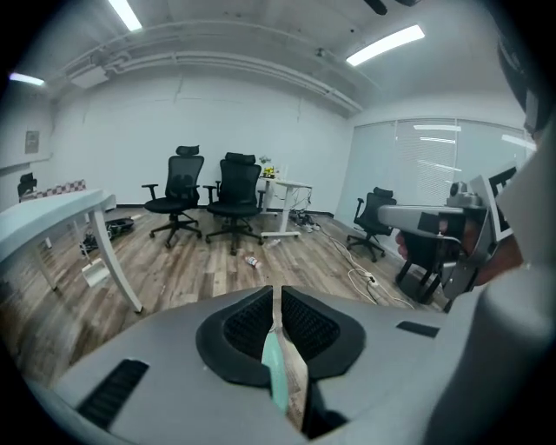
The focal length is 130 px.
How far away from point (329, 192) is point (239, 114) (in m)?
2.610

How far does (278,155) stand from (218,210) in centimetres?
191.3

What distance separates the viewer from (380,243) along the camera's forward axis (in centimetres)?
214.3

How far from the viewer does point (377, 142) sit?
2.074 m

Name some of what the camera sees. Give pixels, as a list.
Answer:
- white desk (284,201)

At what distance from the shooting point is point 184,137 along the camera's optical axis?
1.833 metres

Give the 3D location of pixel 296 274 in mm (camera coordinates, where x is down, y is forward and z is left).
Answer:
(486, 1178, -167)

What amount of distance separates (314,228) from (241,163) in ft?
5.134

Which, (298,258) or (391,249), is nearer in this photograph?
(298,258)

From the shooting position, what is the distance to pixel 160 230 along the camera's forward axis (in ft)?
4.121

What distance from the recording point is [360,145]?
2.456m

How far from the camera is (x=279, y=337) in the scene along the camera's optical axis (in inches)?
24.60

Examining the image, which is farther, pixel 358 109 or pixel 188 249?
pixel 358 109

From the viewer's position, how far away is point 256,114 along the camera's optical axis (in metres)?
2.085

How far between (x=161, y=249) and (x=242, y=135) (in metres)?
2.273

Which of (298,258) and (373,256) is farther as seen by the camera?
(373,256)

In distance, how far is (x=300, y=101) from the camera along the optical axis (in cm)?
220.5

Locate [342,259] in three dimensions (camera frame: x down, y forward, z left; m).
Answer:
(0.463, 1.520, -0.799)
